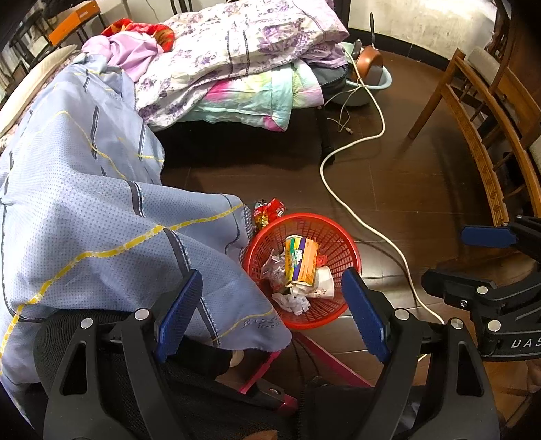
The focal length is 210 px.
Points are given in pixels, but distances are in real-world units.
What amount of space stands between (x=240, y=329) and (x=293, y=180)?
0.471 meters

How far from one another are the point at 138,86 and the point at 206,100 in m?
0.191

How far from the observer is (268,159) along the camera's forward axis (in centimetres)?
64.9

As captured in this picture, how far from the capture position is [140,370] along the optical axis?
42 mm

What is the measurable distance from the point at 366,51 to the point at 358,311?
827 millimetres

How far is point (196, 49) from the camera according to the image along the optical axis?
312 millimetres

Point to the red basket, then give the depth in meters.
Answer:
(352, 251), 0.373 meters

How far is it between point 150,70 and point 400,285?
33.77 inches

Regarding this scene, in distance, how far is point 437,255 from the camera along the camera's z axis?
511mm

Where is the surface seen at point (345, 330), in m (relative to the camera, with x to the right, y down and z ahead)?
(0.198, 0.293, 0.481)

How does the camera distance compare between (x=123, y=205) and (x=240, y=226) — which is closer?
(x=123, y=205)

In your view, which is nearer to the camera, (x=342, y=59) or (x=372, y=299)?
(x=372, y=299)

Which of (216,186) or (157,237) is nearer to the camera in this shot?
(157,237)

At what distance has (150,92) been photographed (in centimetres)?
34.4

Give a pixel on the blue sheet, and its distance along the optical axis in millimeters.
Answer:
(100, 208), 86 millimeters

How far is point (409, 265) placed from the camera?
0.513 meters

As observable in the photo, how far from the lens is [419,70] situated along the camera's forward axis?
2.888 feet

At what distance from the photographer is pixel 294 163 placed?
64.0cm

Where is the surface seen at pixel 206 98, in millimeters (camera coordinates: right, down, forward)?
(-134, -249, 373)
